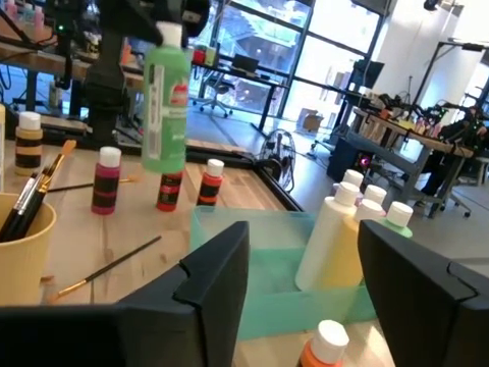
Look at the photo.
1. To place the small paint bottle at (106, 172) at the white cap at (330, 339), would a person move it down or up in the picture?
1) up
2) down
2
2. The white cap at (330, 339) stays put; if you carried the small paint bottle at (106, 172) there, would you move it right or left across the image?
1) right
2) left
1
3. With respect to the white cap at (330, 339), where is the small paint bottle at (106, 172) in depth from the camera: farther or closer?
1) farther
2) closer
1
